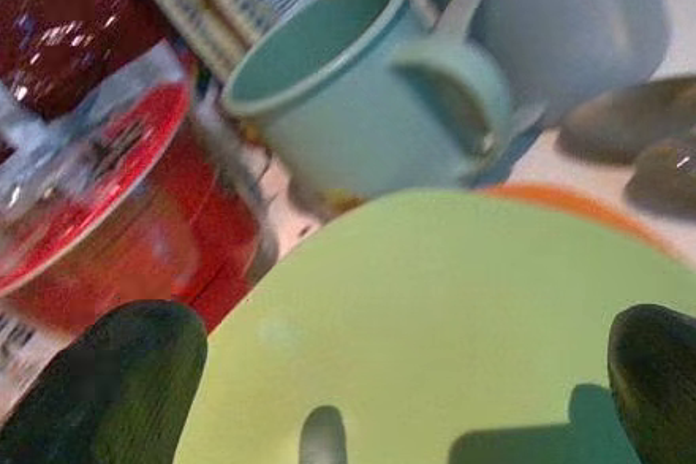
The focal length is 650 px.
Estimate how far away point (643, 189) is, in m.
0.207
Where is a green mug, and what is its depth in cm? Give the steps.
Location: (374, 103)
Edges: (266, 144), (481, 50)
Size in pixels = √((481 − 266)² + (144 − 50)²) = 235 px
True size ≈ 8.5 cm
Distance from the camera = focal length × true size / size in pixels = 650 × 8.5 / 235 = 23.5 cm
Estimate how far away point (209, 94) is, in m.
0.355
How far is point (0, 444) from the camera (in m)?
0.063
